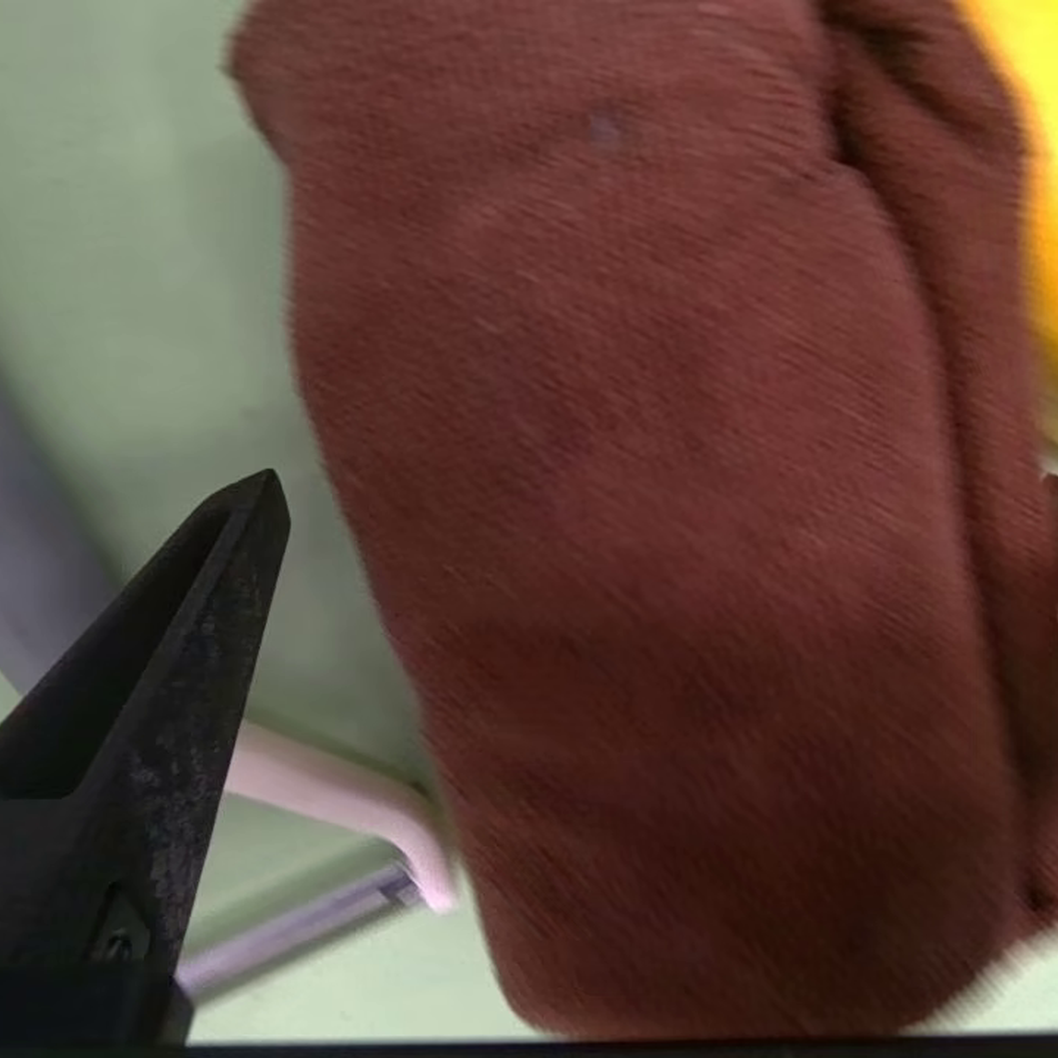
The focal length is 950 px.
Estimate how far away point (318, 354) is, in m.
0.096
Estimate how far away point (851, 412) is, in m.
0.093
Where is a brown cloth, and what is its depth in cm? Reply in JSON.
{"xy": [666, 347], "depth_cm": 8.9}
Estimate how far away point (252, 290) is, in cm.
13.9
